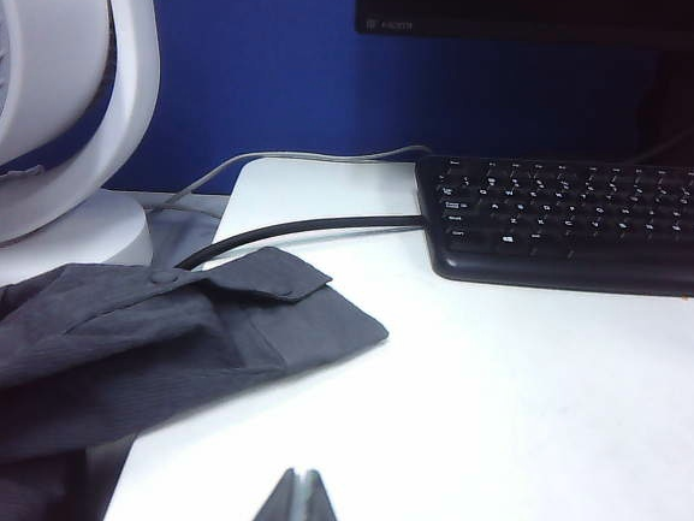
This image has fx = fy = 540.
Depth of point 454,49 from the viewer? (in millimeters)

about 519 millimeters

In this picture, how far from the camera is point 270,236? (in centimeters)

about 38 centimeters

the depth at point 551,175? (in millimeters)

about 438 millimeters

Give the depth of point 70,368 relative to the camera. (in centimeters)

about 21 centimeters

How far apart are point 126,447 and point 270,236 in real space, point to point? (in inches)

about 7 inches

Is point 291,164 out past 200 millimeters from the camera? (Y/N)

Y

